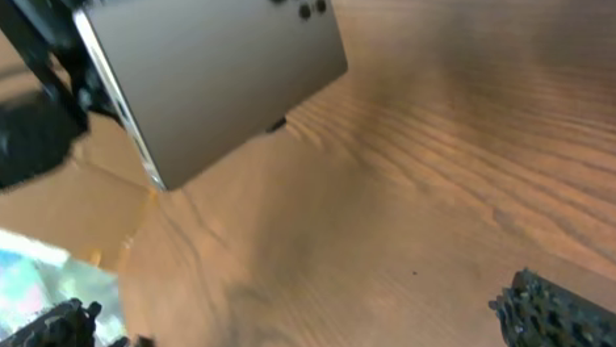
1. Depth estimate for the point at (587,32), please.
The point at (587,32) sits 32.1 cm from the camera.
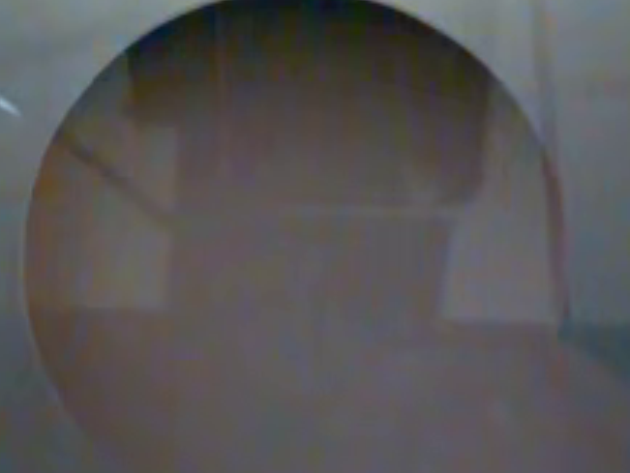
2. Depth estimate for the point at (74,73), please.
The point at (74,73) sits 8.5 cm from the camera.
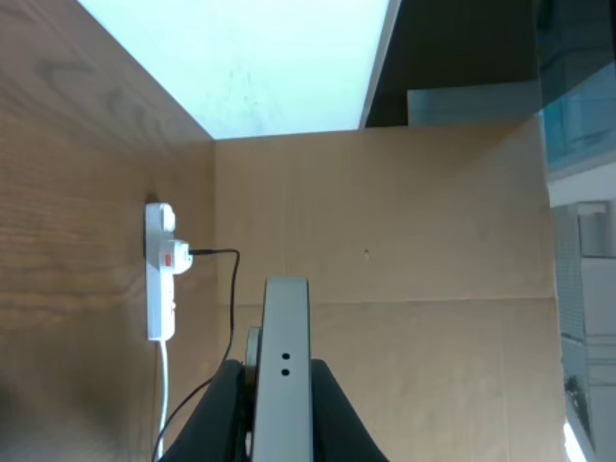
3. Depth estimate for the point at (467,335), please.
The point at (467,335) sits 104.7 cm from the camera.
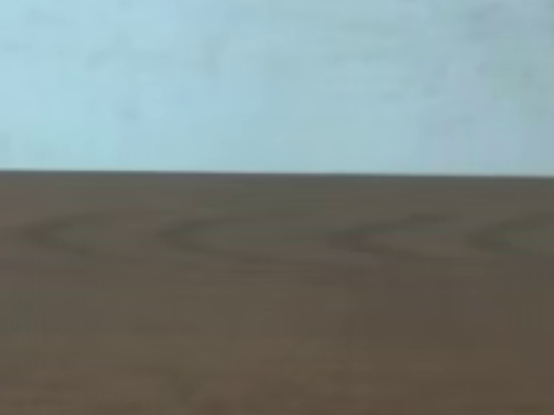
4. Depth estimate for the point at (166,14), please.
The point at (166,14) sits 57.8 cm from the camera.
